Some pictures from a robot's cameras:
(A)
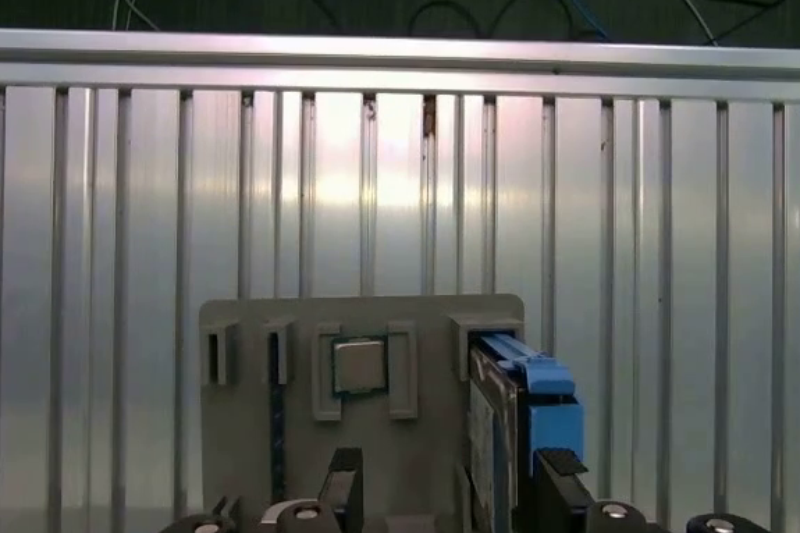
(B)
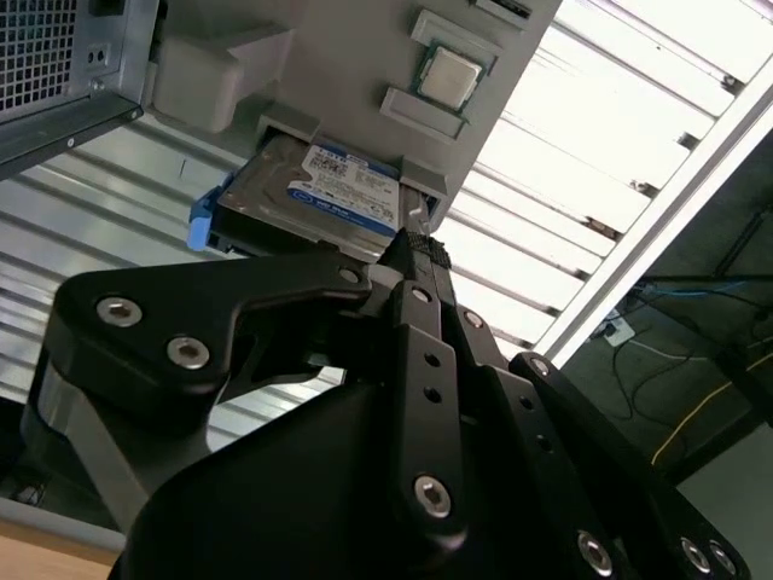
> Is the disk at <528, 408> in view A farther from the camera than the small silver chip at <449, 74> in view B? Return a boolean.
false
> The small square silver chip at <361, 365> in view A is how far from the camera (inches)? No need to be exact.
14
